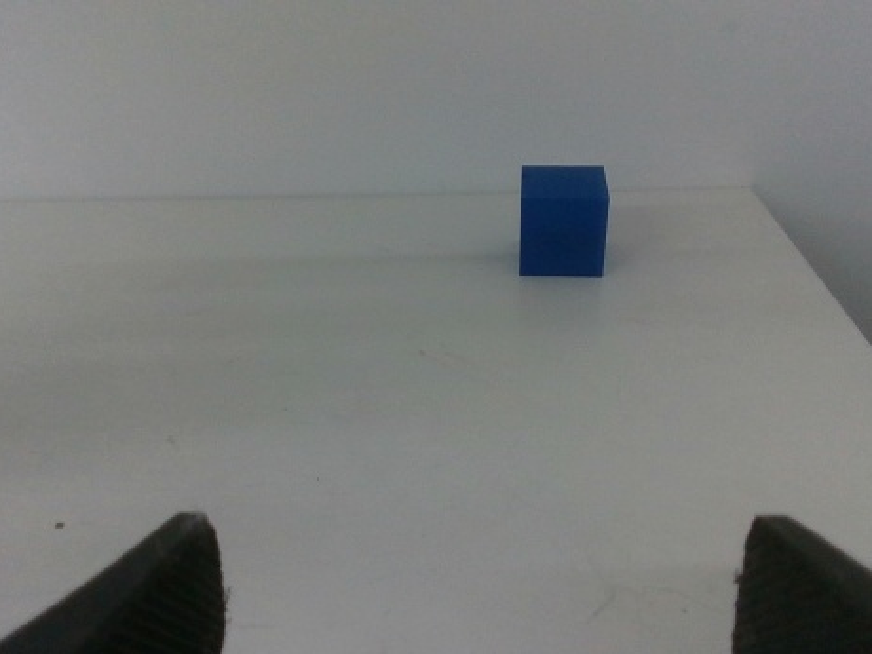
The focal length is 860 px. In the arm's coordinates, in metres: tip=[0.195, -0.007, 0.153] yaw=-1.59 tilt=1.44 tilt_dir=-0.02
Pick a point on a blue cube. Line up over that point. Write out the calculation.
Blue cube: pixel (563, 221)
Where the gripper would land: below the image
Error right in the image ≈ 0.065 m
Error up in the image ≈ 0.384 m
Image right, in the arm's axes = (cos(yaw), sin(yaw)) = (cos(-1.59), sin(-1.59)) = (-0.019, -1.000)
Image up, in the arm's axes = (-sin(yaw), cos(yaw)) = (1.000, -0.019)
Move = error right × image right + error up × image up = 0.065 × (-0.019, -1.000) + 0.384 × (1.000, -0.019) = (0.383, -0.072) m
Goal = tip + move = (0.195, -0.007) + (0.383, -0.072) = (0.578, -0.079) m
Distance to move = √(0.383² + (-0.072)²) = 0.390 m
Already lined up (within 0.02 m)? 0.390 ≥ 0.02, so no
